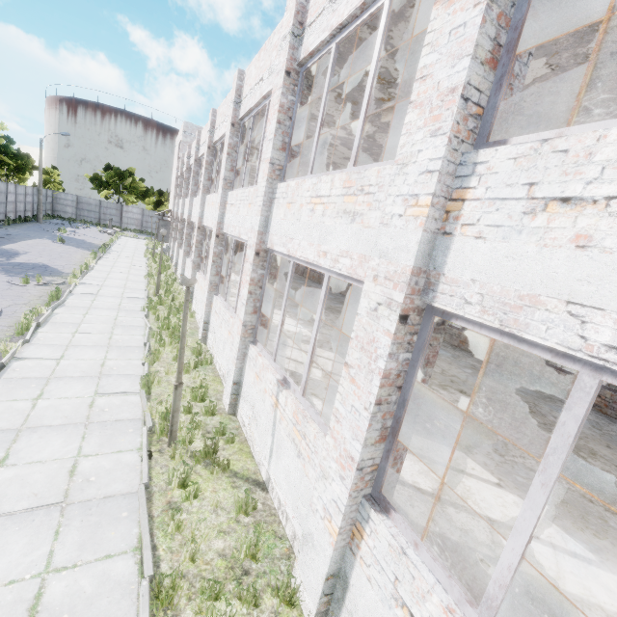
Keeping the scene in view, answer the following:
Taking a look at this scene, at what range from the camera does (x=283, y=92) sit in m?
6.01

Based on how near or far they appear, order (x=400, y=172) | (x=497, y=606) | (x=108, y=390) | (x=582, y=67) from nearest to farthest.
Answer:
(x=497, y=606) → (x=400, y=172) → (x=582, y=67) → (x=108, y=390)

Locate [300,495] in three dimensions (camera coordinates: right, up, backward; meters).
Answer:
(-0.12, -2.73, -4.52)

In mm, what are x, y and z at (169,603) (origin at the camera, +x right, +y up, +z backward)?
(-1618, -3431, -3582)

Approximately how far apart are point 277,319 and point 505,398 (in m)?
7.91

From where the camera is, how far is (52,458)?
524cm

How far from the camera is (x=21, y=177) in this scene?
40938mm

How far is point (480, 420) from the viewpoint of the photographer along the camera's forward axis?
7230 millimetres

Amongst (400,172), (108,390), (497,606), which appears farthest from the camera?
(108,390)

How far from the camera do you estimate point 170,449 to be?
5.69m

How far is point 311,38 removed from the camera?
542 centimetres

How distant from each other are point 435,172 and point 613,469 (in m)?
7.79

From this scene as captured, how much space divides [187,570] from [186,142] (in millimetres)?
32578

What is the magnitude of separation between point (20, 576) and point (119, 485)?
1.46 meters

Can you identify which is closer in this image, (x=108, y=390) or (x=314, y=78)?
(x=314, y=78)

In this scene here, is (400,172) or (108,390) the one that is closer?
(400,172)

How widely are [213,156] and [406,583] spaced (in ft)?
50.1

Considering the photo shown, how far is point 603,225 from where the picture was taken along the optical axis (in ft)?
5.80

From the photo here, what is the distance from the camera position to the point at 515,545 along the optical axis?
2133mm

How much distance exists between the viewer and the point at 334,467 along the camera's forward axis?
138 inches

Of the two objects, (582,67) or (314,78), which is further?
(314,78)

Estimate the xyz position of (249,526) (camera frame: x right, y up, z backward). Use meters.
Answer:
(-0.92, -3.38, -4.78)

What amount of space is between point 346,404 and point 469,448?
161 inches
